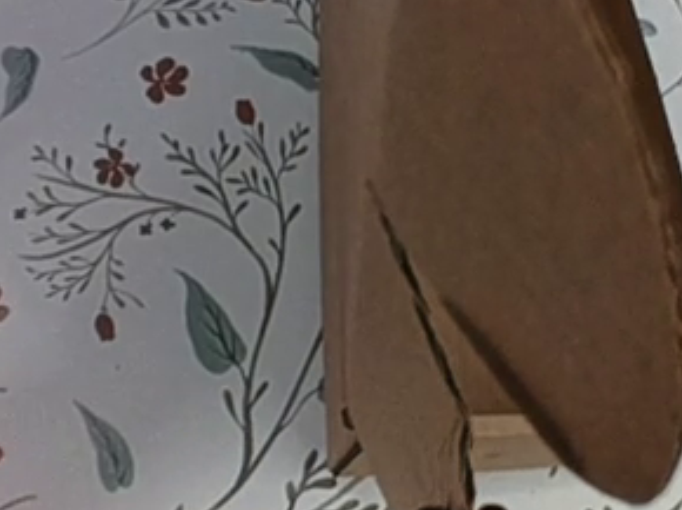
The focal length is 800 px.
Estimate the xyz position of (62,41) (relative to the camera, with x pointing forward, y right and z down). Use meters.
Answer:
(0.254, -0.096, -0.069)

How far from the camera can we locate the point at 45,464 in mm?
206

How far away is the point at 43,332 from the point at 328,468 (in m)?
0.088

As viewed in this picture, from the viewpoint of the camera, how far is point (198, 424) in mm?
218

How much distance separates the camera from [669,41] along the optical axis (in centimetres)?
30.3

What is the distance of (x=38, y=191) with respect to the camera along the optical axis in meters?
0.234

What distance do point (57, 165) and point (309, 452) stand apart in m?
0.114

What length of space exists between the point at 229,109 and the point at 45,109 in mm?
60

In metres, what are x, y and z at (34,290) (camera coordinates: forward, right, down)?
(0.223, -0.089, 0.012)

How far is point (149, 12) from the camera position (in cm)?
26.4

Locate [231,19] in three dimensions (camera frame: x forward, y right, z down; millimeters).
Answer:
(269, -39, -81)

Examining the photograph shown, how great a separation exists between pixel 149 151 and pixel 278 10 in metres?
0.072

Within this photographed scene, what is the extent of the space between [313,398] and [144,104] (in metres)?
0.107

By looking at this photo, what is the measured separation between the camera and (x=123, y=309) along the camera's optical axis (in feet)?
0.740

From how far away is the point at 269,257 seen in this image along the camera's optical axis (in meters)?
0.239

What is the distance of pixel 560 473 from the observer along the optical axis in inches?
8.97

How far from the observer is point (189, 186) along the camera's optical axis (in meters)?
0.243
